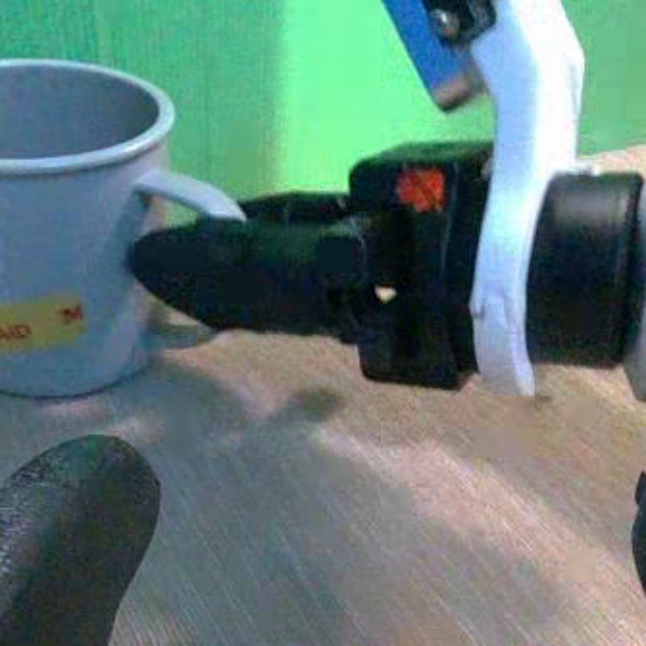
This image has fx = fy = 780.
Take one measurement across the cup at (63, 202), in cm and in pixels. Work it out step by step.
True size ≈ 10.3 cm
Opposite edges: (15, 60), (124, 379)
Size in the image = √((124 - 15)² + (379 - 60)²) = 337 px
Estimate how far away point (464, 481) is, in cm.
24.0
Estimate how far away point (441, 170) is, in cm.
18.1
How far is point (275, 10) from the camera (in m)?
0.29
